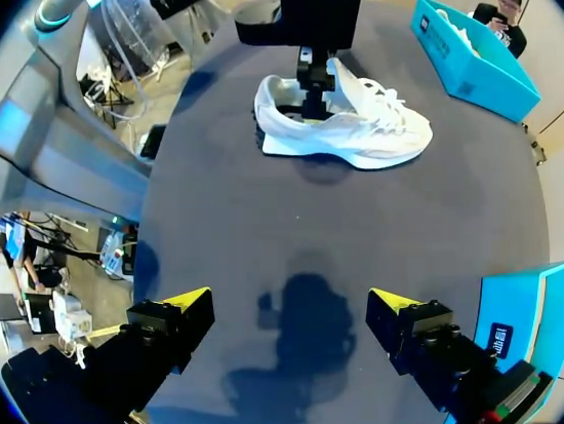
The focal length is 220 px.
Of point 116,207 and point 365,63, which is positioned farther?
point 116,207

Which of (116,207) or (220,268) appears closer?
(220,268)

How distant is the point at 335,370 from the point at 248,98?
513mm

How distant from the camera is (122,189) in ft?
1.89

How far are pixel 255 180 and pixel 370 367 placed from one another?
0.35 meters

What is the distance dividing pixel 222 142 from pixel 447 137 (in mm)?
442

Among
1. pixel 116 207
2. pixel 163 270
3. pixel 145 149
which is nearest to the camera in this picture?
pixel 163 270

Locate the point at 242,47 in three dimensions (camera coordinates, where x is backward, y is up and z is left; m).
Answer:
(-0.452, 0.442, 0.111)

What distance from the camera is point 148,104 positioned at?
1577mm

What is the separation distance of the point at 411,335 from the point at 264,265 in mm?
260

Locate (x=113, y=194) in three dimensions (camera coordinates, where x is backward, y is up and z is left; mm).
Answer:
(-550, 58, 557)

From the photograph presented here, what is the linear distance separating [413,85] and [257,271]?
1.629ft

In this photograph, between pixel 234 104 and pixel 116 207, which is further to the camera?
pixel 116 207

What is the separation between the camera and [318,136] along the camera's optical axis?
27.7 cm

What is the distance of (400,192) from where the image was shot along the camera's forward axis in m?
0.31

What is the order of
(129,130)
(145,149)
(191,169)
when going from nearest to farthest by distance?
(191,169) → (145,149) → (129,130)

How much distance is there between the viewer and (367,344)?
25.8 cm

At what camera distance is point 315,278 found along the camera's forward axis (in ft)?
0.97

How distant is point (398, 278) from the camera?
27.6 cm

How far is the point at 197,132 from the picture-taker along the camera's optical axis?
0.39m

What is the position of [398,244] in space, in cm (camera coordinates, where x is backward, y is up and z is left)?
(-28.8, -4.9, -17.4)

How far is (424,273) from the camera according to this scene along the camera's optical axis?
0.887 feet

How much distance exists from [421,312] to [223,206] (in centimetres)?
31.7
